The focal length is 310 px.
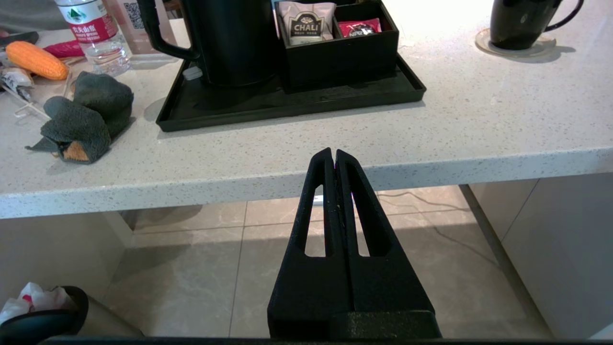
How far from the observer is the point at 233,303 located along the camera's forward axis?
103.3cm

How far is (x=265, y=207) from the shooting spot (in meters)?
1.269

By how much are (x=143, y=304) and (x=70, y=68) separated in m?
0.808

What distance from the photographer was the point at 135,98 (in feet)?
1.595

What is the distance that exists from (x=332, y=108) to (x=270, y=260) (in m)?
0.815

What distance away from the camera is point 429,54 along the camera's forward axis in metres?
0.511

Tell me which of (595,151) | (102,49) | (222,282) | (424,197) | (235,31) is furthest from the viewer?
(424,197)

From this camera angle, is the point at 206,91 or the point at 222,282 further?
the point at 222,282

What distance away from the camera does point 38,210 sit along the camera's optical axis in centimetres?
36.6

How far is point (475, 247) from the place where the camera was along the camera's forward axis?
1.080m

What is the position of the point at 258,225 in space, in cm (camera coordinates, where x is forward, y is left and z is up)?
(121.4, 19.0, -19.1)

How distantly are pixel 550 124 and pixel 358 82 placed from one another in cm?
24.9

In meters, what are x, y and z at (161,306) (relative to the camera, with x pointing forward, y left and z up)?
(1.051, 0.499, -0.442)

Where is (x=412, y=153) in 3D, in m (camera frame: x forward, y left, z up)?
(0.362, -0.122, 0.028)

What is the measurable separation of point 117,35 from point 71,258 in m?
0.800

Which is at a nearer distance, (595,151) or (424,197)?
(595,151)

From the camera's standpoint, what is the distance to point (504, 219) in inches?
42.20

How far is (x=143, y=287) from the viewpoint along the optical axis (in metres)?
1.097

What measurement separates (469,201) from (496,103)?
0.899 metres

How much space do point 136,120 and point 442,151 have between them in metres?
0.416

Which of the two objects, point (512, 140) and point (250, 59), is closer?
point (512, 140)

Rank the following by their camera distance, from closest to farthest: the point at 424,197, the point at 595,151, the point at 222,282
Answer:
the point at 595,151
the point at 222,282
the point at 424,197

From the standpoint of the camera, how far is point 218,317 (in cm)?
101.1
